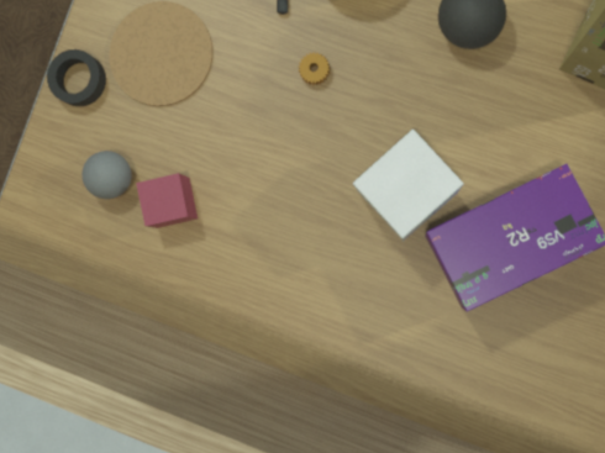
Query: camera to the box near x=516, y=238 longer than camera to the coaster near x=161, y=53? True or false?
Result: false
Query: For this image, determine the depth of point x=183, y=32. Report lengths in centimetres.
Result: ~77.3 cm
Query: Is the ball near x=472, y=14 nearer than 38 cm to the camera or not? True or false?
Result: false
Query: Is the cube near x=167, y=200 less than 100 cm from the camera? True or false?
Result: true
Query: What is the distance between the camera and point x=121, y=391 (centimetres)?
Result: ~48.2 cm
